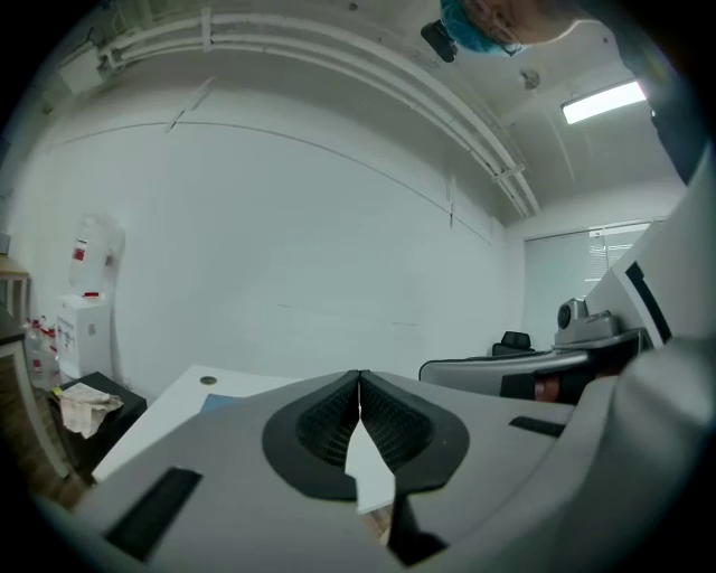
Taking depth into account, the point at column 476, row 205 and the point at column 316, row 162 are 179 centimetres apart.
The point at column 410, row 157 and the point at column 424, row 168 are 17 centimetres apart.
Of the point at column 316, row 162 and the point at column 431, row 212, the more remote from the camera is the point at column 431, row 212.
